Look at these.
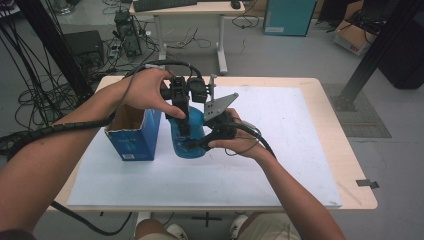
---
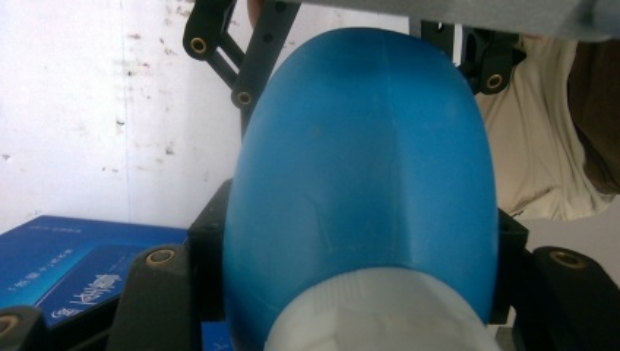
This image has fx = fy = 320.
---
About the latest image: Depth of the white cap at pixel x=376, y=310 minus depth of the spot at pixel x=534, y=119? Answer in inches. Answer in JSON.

{"value_in": -14.7}

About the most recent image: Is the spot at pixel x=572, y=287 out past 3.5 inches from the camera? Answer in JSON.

{"value": false}

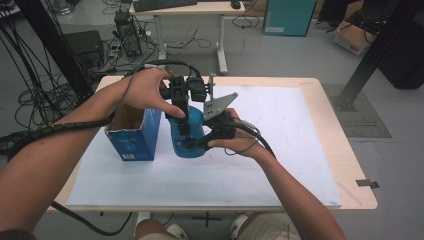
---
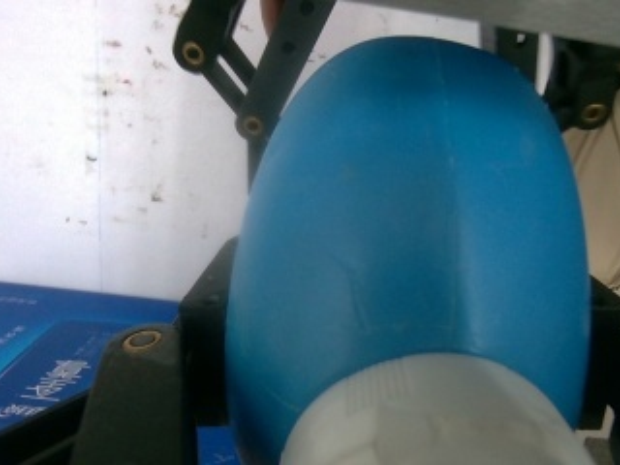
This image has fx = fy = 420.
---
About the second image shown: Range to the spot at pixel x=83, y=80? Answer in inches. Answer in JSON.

{"value_in": 11.1}

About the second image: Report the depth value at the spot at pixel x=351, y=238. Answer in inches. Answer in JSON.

{"value_in": 2.4}

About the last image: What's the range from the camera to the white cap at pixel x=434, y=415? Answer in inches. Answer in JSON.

{"value_in": 1.9}

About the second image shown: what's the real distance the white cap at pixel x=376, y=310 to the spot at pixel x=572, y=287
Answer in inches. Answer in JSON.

{"value_in": 1.7}

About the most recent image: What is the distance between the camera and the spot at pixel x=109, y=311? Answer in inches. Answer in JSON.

{"value_in": 12.1}

